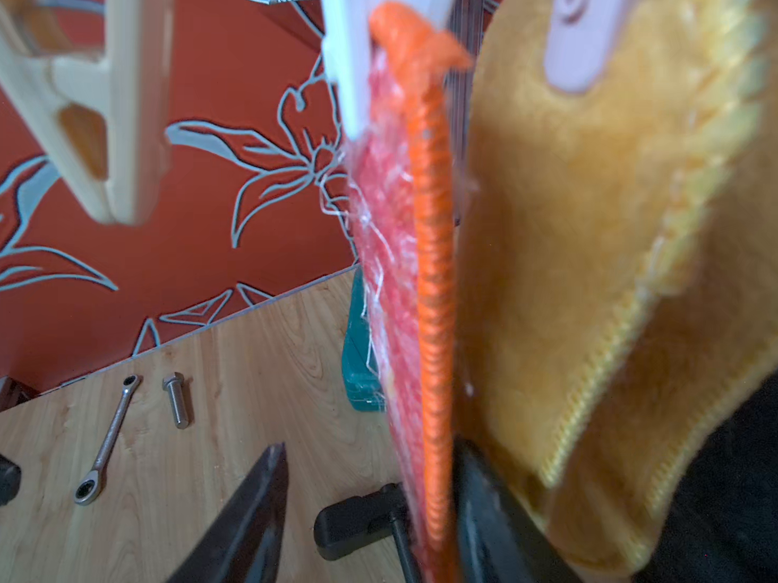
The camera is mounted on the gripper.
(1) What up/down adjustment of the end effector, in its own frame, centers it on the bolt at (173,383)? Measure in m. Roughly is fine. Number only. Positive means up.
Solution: -0.22
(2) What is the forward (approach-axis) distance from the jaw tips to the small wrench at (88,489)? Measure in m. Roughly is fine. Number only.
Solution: 0.15
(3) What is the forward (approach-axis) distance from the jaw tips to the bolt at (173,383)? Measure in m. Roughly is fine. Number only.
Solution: 0.25
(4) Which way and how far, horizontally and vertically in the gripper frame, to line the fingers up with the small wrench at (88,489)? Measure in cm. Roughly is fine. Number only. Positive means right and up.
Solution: [-28, -26]
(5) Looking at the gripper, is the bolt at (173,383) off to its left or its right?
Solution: left
